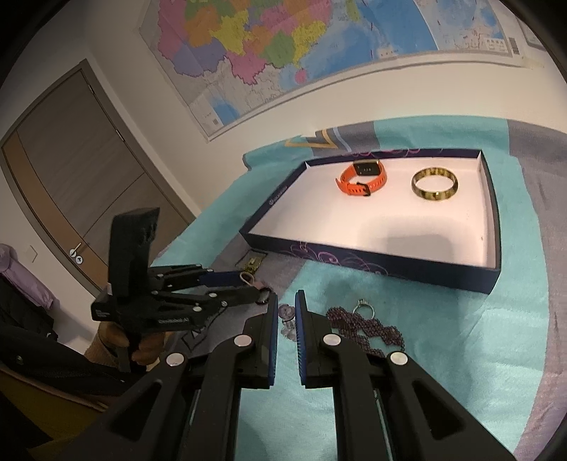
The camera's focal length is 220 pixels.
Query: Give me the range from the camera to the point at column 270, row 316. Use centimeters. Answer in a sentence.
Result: The distance from the camera to the point at column 270, row 316 is 9.2 centimetres.
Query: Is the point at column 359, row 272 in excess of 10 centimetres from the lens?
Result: Yep
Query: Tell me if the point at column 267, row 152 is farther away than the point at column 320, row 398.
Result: Yep
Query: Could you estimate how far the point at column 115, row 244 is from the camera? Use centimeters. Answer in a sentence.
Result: The range from the camera to the point at column 115, row 244 is 14.3 centimetres.
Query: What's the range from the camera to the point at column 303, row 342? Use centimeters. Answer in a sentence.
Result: The z-distance from the camera to the point at column 303, row 342 is 7.6 centimetres.
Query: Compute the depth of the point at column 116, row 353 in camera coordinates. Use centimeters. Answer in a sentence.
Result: The estimated depth of the point at column 116, row 353 from the camera is 17.1 centimetres.
